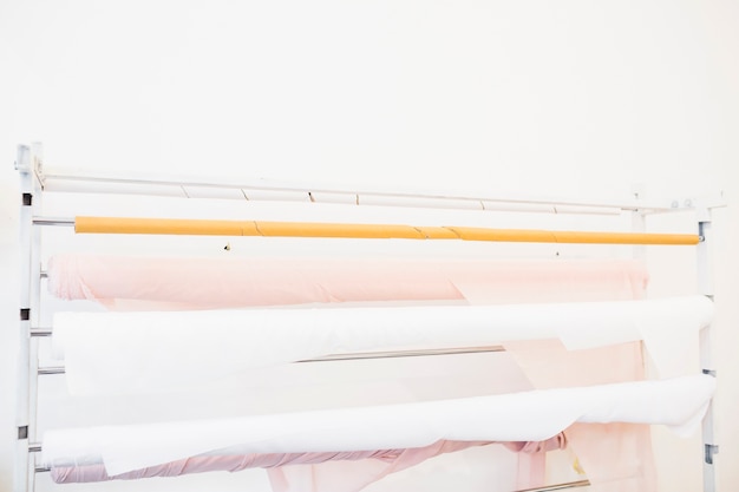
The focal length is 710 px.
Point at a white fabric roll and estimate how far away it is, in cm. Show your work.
Pixel: (392, 426)
Edges: (43, 454), (708, 398)
Span in pixels = √((708 − 43)² + (454 − 398)²) = 667 px
True span ≈ 147.4 cm
Distance = focal length × true span ÷ span in pixels = 710 × 147.4 ÷ 667 = 156.9 cm
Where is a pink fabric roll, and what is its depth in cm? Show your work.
Pixel: (331, 279)
Edges: (52, 283), (642, 279)
Span in pixels = √((642 − 52)² + (283 − 279)²) = 590 px
True span ≈ 136.7 cm
Distance = focal length × true span ÷ span in pixels = 710 × 136.7 ÷ 590 = 164.5 cm
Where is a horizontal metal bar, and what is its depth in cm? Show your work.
Pixel: (358, 191)
Edges: (46, 177), (721, 205)
Span in pixels = √((721 − 46)² + (205 − 177)²) = 676 px
True span ≈ 166.9 cm
Distance = focal length × true span ÷ span in pixels = 710 × 166.9 ÷ 676 = 175.3 cm
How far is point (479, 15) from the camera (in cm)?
230.0
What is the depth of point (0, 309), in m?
1.74
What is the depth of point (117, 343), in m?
1.40
